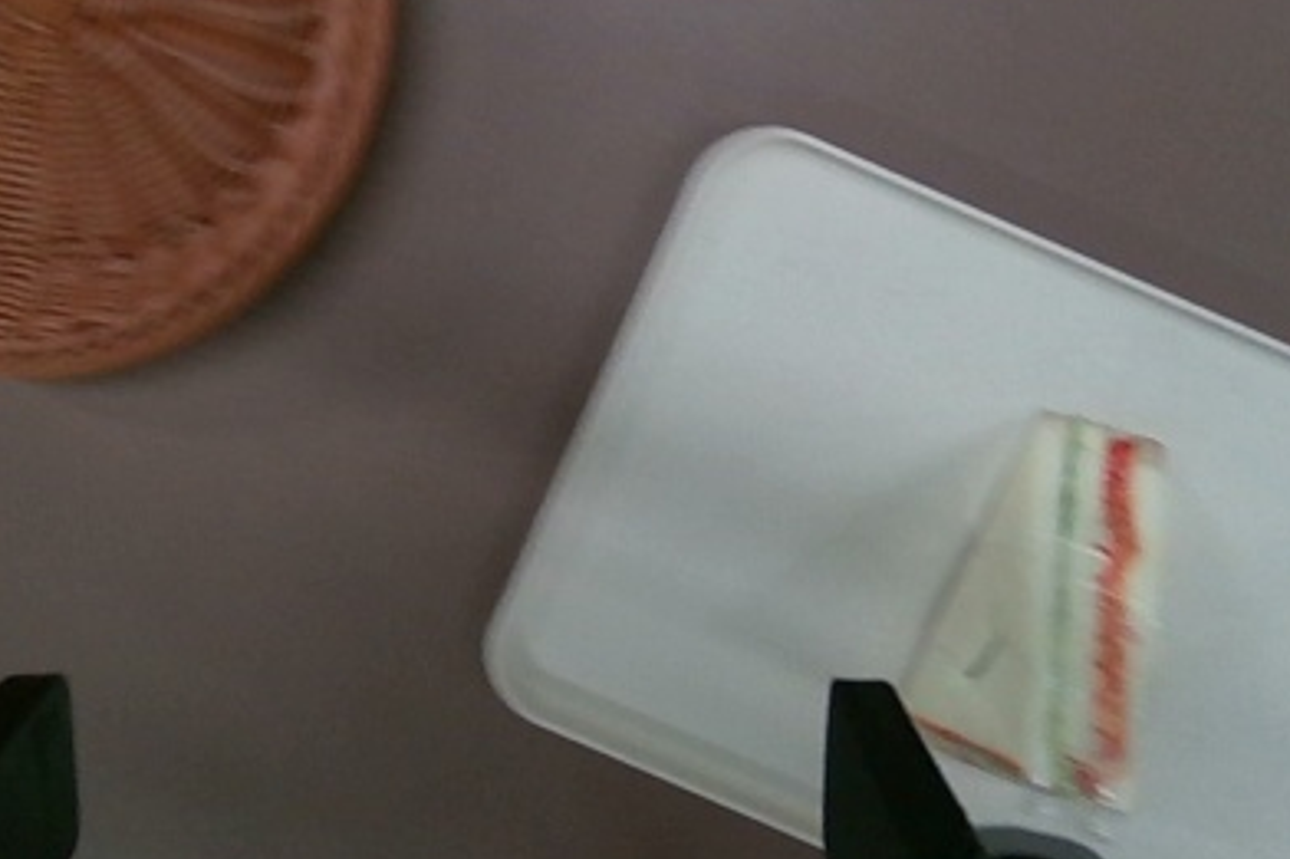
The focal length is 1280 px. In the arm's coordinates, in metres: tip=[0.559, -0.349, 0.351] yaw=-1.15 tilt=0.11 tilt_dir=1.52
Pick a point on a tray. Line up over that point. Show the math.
Tray: pixel (811, 432)
Going straight down, the gripper lands at: (604, 311)
Gap right in the picture ≈ 0.083 m
Gap up in the picture ≈ -0.048 m
Picture right, in the arm's axes = (cos(yaw), sin(yaw)) = (cos(-1.15), sin(-1.15)) = (0.408, -0.913)
Picture up, in the arm's axes = (-sin(yaw), cos(yaw)) = (0.913, 0.408)
Move = gap right * picture right + gap up * picture up = 0.083 * (0.408, -0.913) + (-0.048) * (0.913, 0.408) = (-0.010, -0.095) m
Goal = tip + move = (0.559, -0.349) + (-0.010, -0.095) = (0.549, -0.444) m
Distance to move = sqrt((-0.010)^2 + (-0.095)^2) = 0.096 m
Lined up before the move (within 0.02 m)? 0.096 >= 0.02, so no
